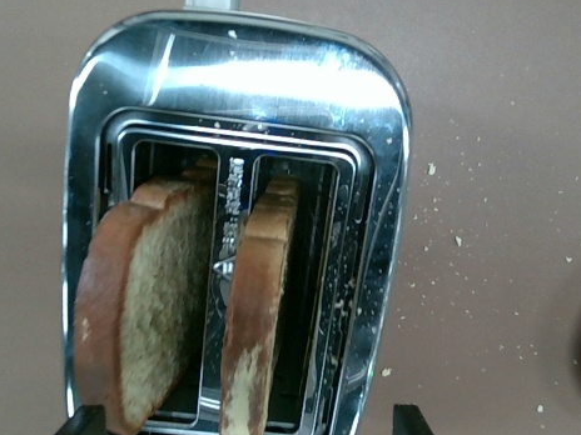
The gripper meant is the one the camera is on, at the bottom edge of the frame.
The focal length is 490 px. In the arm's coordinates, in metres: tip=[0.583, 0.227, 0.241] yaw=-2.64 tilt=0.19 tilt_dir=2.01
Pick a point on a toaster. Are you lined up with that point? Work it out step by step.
Toaster: pixel (266, 95)
Where the gripper would land: (255, 383)
Error right in the picture ≈ 0.006 m
Error up in the picture ≈ 0.104 m
Picture right, in the arm's axes = (cos(yaw), sin(yaw)) = (cos(-2.64), sin(-2.64)) = (-0.877, -0.481)
Picture up, in the arm's axes = (-sin(yaw), cos(yaw)) = (0.481, -0.877)
Move = error right * picture right + error up * picture up = 0.006 * (-0.877, -0.481) + 0.104 * (0.481, -0.877) = (0.045, -0.094) m
Goal = tip + move = (0.583, 0.227) + (0.045, -0.094) = (0.628, 0.133) m
Length of the move = sqrt(0.045^2 + (-0.094)^2) = 0.104 m
Lined up (within 0.02 m)? 0.104 >= 0.02, so no
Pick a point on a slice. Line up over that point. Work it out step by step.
Slice: pixel (262, 254)
Where the gripper would land: (255, 383)
Error right in the picture ≈ 0.004 m
Error up in the picture ≈ 0.046 m
Picture right, in the arm's axes = (cos(yaw), sin(yaw)) = (cos(-2.64), sin(-2.64)) = (-0.877, -0.481)
Picture up, in the arm's axes = (-sin(yaw), cos(yaw)) = (0.481, -0.877)
Move = error right * picture right + error up * picture up = 0.004 * (-0.877, -0.481) + 0.046 * (0.481, -0.877) = (0.019, -0.042) m
Goal = tip + move = (0.583, 0.227) + (0.019, -0.042) = (0.602, 0.185) m
Length of the move = sqrt(0.019^2 + (-0.042)^2) = 0.046 m
Lined up before moving (within 0.02 m)? 0.046 >= 0.02, so no
